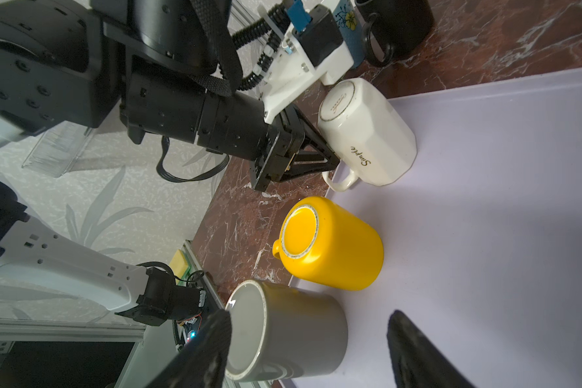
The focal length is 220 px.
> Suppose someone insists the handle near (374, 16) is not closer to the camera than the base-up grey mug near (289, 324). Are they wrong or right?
right
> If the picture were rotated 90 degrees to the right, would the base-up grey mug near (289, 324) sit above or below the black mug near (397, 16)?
above
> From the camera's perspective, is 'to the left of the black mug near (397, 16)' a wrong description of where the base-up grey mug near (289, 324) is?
no
